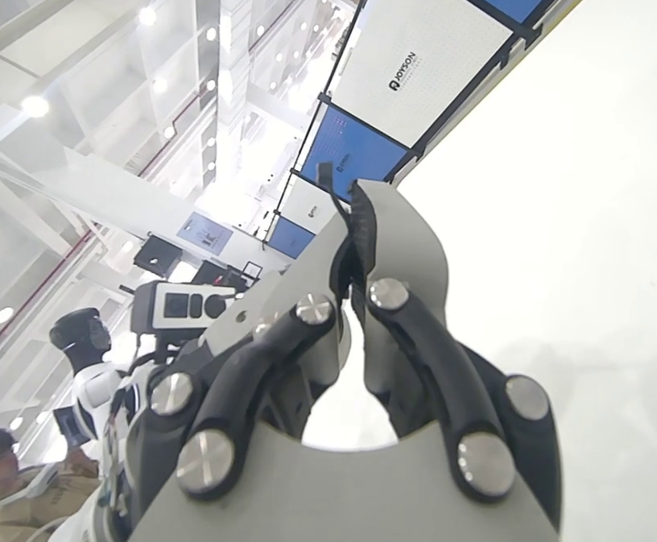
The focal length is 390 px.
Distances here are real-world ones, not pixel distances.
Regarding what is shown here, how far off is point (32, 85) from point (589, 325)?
23.970 feet

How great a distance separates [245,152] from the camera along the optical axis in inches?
312.06

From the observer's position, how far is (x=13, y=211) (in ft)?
22.519

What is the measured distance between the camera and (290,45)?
24.578 feet

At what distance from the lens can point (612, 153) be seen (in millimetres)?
213

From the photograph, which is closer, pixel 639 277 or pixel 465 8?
pixel 639 277

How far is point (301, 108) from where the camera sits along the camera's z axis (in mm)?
7769

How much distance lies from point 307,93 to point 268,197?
2519 millimetres

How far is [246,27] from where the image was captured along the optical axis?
720.9 centimetres

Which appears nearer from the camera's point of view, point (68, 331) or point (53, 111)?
point (68, 331)

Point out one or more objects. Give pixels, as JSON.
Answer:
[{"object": "held tie", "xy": [331, 181]}]

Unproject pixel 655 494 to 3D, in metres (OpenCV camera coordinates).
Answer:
(0.118, 0.078, 0.133)

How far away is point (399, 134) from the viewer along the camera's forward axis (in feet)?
9.765

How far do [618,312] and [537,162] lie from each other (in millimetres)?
170

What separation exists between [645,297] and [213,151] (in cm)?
886.6

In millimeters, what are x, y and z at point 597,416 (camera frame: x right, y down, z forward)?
(122, 63, 163)

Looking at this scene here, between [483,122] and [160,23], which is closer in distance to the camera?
[483,122]

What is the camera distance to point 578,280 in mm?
202
